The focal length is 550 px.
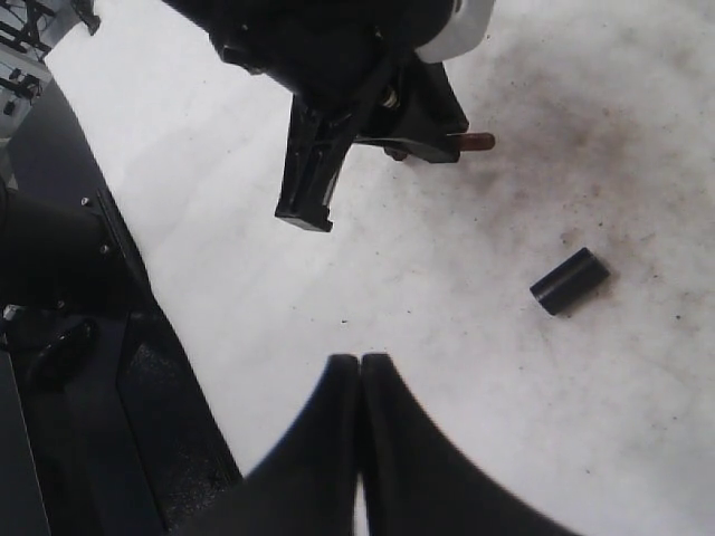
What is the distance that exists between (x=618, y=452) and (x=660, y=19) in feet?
0.709

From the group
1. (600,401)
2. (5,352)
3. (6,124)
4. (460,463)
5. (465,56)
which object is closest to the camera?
(460,463)

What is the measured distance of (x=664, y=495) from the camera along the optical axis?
0.235m

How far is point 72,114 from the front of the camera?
2.065 ft

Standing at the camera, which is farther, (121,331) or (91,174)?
(91,174)

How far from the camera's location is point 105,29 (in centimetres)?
63.3

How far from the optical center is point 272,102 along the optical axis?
0.438m

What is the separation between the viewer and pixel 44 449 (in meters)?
0.493

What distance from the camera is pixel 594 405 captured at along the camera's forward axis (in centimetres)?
25.8

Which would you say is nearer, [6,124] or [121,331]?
[121,331]

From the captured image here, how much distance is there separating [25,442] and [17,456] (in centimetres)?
1.7

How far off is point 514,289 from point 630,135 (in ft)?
0.318

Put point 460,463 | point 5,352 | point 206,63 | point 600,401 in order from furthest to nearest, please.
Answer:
point 5,352 > point 206,63 > point 600,401 > point 460,463

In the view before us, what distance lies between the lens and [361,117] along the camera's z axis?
0.229 m

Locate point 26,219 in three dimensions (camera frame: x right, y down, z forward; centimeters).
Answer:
(-27.2, -1.9, 45.1)

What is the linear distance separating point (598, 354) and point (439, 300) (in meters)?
0.088

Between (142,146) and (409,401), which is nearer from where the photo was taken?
(409,401)

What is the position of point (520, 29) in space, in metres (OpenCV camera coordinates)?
(0.096, -0.127, 0.328)

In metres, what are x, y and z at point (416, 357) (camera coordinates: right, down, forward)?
(0.033, 0.066, 0.314)

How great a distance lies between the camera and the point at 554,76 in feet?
1.013

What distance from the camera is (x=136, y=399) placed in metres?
0.440

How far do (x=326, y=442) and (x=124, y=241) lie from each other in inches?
18.43

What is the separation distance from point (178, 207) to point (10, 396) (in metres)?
0.265
